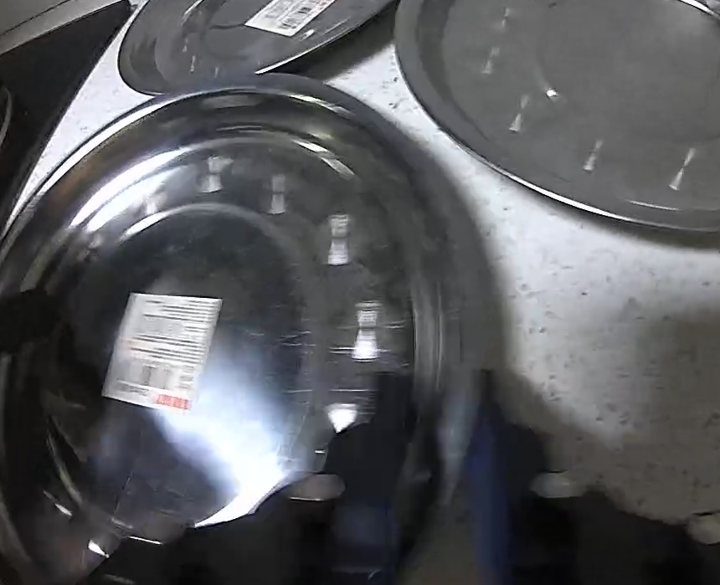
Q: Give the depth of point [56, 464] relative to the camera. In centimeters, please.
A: Roughly 15.6 cm.
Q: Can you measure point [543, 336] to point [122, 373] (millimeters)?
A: About 140 mm apart.
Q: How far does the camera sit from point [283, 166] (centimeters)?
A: Point [283, 166] sits about 17.9 cm away.
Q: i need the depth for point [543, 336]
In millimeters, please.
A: About 135 mm.
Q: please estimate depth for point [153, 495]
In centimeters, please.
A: It's 14.6 cm away.
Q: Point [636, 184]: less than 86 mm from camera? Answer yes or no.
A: No
